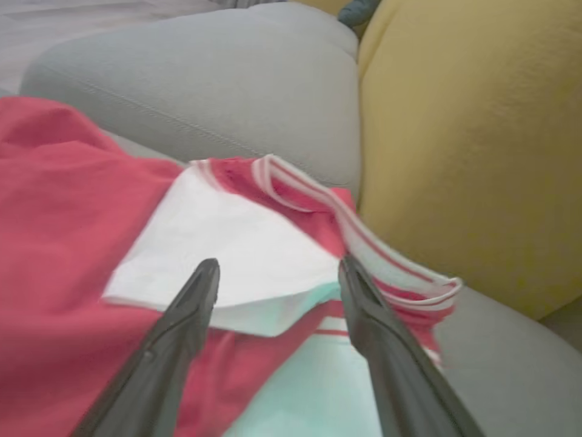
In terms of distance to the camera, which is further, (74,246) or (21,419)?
(74,246)

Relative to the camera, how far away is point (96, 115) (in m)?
0.412

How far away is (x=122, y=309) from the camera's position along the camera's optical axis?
0.395ft

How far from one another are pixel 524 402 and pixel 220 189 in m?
0.258

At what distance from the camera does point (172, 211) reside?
163 mm

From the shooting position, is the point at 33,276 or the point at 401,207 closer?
the point at 33,276

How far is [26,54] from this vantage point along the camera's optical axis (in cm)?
108.1

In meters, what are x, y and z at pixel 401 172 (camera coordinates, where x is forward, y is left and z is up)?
(0.434, -0.153, 0.064)

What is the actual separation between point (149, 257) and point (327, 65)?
888 mm

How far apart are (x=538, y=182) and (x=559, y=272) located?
0.468 ft

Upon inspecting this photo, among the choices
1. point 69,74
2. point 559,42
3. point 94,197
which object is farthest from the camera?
point 69,74

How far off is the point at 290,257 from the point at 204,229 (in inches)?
1.96

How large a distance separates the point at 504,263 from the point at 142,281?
418 mm

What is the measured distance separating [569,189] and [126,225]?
413mm

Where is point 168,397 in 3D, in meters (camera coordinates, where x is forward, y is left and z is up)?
(0.062, 0.027, -0.040)

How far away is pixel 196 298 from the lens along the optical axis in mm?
82

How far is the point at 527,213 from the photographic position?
342 millimetres

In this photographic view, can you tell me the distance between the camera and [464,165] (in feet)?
1.136

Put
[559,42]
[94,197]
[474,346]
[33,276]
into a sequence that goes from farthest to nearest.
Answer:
1. [559,42]
2. [474,346]
3. [94,197]
4. [33,276]

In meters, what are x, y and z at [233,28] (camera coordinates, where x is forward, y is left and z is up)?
(0.810, 0.151, 0.496)

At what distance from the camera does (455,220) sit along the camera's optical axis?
1.216 ft

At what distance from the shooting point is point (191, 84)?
18.24 inches

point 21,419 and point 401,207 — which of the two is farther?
point 401,207
